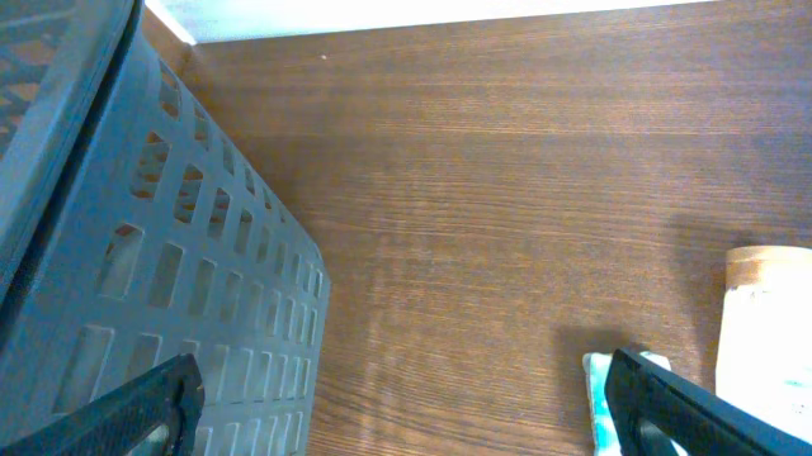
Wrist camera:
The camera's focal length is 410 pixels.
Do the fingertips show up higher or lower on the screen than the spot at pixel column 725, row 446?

higher

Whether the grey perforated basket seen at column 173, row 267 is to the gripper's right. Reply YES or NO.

NO

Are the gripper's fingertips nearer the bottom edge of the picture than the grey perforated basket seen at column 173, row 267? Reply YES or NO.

YES

